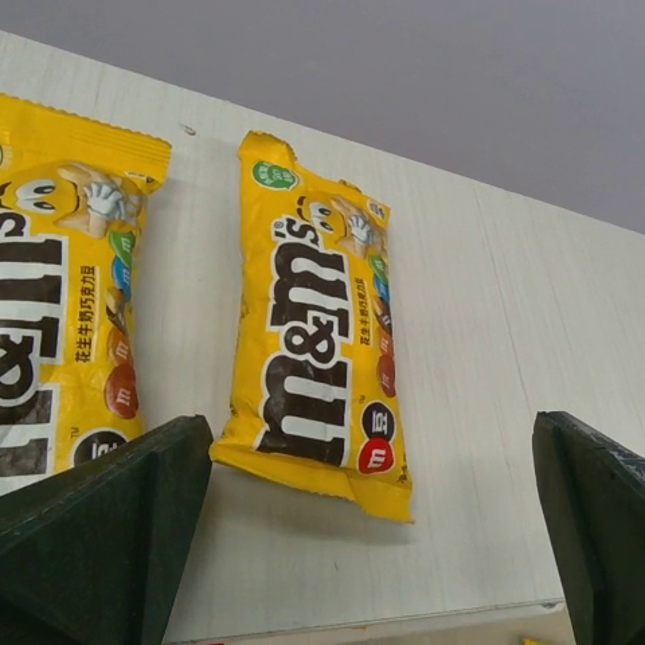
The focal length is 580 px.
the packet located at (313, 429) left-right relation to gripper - Left.
